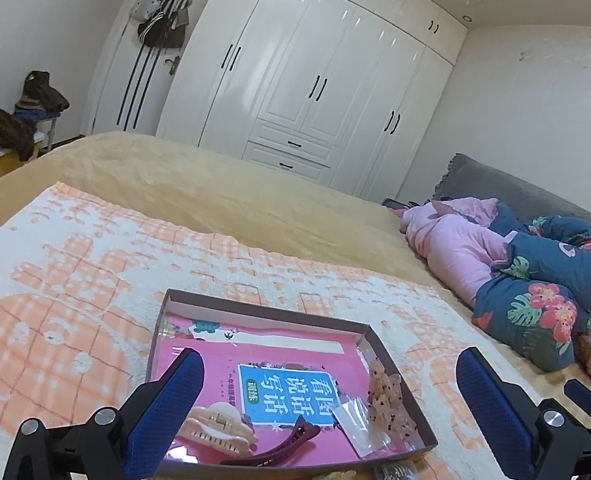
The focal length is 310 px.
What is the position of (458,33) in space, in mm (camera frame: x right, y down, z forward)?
(1602, -2233, 2398)

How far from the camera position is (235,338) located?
1.250 ft

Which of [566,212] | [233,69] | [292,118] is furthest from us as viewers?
[292,118]

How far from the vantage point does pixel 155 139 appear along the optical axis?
1.447m

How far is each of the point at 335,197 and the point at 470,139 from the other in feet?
4.996

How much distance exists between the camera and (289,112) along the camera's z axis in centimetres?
252.8

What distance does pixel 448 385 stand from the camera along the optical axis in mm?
427

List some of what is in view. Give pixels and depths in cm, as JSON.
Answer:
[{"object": "dark red clip", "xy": [273, 450], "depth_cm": 22.3}, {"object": "sheer dotted bow", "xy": [387, 395], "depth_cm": 30.6}, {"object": "shallow brown box", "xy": [278, 313], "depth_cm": 41.6}]

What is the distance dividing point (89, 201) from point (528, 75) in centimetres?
279.8

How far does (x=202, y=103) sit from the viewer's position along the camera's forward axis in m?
2.337

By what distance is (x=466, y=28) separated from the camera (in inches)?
93.51

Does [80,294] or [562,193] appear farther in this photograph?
[562,193]

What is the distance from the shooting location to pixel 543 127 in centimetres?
155.4

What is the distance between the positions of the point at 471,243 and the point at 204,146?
2.227 metres

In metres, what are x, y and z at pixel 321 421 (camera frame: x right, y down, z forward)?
(0.025, 0.199, 0.300)

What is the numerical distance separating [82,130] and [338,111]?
2622mm

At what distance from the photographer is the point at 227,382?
0.309m

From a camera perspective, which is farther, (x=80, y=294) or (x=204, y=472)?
(x=80, y=294)
